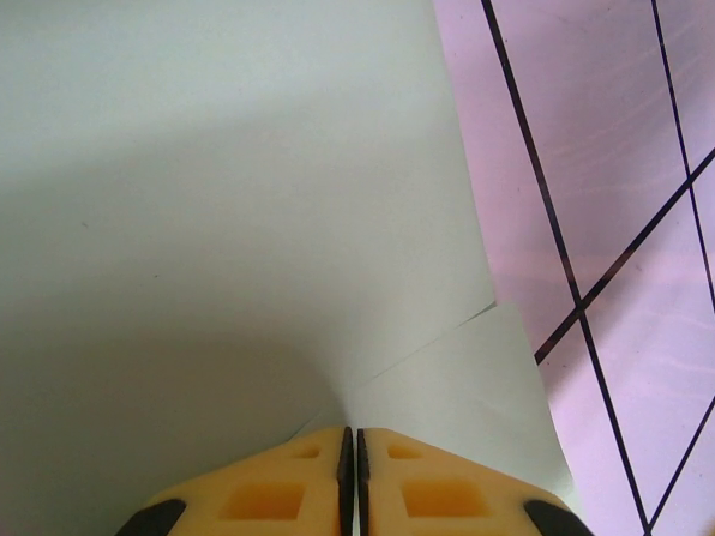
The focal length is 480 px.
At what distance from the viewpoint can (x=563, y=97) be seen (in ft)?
0.471

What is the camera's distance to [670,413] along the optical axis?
0.625 feet

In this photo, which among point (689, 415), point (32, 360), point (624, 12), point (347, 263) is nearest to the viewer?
point (32, 360)

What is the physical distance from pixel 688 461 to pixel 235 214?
22.1 centimetres

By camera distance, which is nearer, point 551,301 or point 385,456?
point 385,456

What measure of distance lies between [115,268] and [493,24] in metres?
0.110

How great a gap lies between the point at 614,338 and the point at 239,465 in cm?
14.0

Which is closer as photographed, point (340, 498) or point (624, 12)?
point (340, 498)

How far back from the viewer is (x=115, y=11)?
70 millimetres

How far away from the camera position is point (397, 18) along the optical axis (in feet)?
0.339

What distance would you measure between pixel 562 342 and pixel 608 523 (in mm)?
72

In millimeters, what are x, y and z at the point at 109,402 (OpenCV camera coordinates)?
(-37, 20, 69)

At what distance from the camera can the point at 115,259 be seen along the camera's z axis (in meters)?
0.069

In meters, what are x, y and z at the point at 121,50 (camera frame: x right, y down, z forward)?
(-0.035, -0.032, 0.070)

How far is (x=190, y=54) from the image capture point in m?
0.076

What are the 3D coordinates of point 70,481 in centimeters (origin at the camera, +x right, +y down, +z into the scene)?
(-4.1, 3.1, 6.6)

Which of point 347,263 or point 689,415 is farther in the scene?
point 689,415

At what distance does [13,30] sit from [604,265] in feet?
0.534

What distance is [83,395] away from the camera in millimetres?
67

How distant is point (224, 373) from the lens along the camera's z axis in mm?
80

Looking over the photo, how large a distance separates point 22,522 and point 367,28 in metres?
0.103

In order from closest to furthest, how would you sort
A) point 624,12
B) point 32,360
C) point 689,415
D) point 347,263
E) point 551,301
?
point 32,360 < point 347,263 < point 551,301 < point 624,12 < point 689,415

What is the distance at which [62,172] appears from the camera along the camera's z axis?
65 mm
